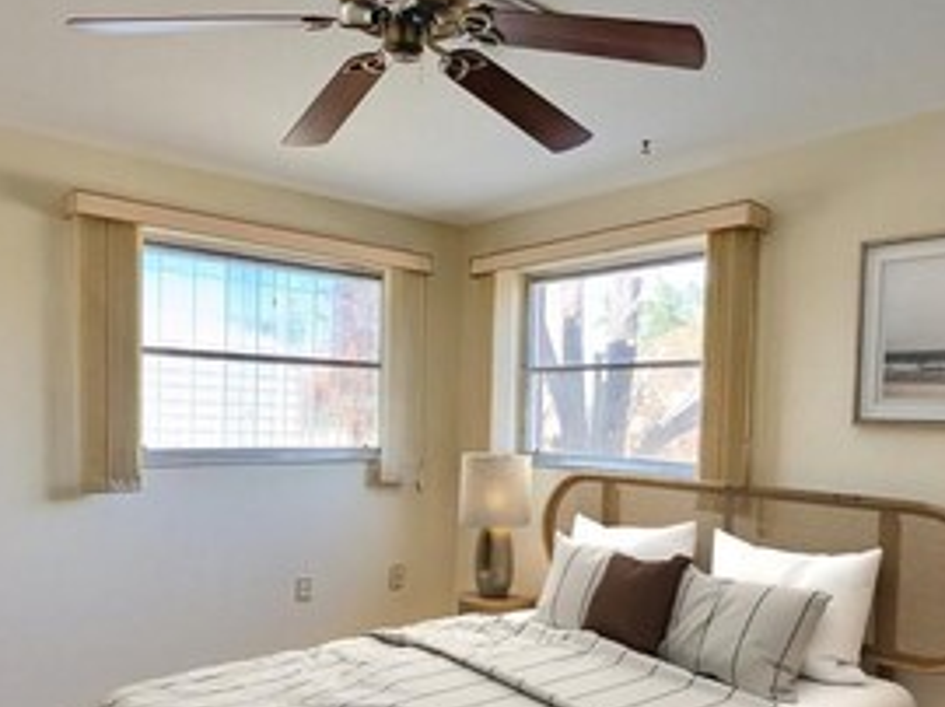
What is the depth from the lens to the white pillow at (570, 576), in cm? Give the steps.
Opposite edges: (585, 542), (558, 628)
True size parallel to the image plane ~ 32.5 cm
Apparent size = sqrt((585 - 558)**2 + (628 - 542)**2) = 90 px
Focal length ~ 870 px
Depth = focal length * true size / apparent size = 870 * 32.5 / 90 = 314.2 cm
